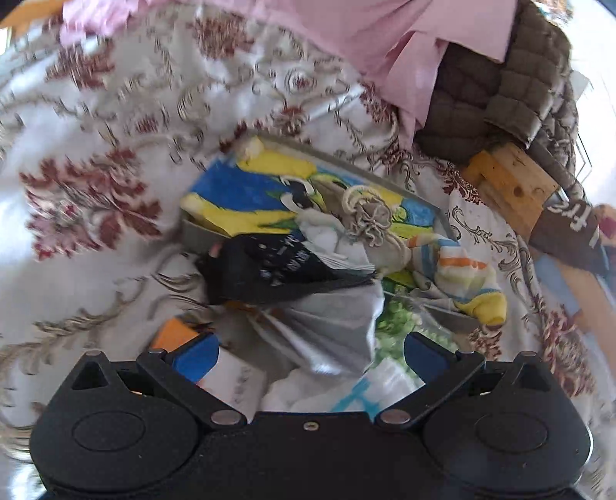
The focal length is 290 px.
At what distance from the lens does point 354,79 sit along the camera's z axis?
20.28 inches

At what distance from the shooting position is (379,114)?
55.0 centimetres

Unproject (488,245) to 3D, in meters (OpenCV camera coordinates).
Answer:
(0.308, -0.035, 0.433)

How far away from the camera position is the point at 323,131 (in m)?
0.47

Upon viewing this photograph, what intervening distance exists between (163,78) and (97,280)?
0.34 m

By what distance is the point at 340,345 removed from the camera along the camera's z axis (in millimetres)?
169

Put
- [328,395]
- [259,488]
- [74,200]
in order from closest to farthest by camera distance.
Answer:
[259,488], [328,395], [74,200]

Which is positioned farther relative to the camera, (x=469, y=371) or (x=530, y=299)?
(x=530, y=299)

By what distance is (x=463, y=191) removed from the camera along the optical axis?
1.619 ft

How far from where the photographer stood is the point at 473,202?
0.48m

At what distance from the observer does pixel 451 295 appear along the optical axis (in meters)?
0.30

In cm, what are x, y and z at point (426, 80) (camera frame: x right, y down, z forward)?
(28.2, -45.4, 55.7)

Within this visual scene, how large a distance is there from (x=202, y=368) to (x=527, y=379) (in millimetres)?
124

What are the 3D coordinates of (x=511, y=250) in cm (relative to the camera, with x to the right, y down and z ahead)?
(33.5, -2.6, 39.8)

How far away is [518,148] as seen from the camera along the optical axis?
527mm

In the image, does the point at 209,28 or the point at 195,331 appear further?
the point at 209,28

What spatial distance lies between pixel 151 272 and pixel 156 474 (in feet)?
0.67

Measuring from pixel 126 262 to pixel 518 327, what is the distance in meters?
0.46

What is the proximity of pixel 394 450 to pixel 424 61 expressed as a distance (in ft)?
2.52

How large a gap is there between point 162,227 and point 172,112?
214 mm

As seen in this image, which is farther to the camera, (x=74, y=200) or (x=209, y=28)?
(x=209, y=28)

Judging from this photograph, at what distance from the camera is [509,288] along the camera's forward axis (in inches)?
13.91

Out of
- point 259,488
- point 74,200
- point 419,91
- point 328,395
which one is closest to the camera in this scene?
point 259,488
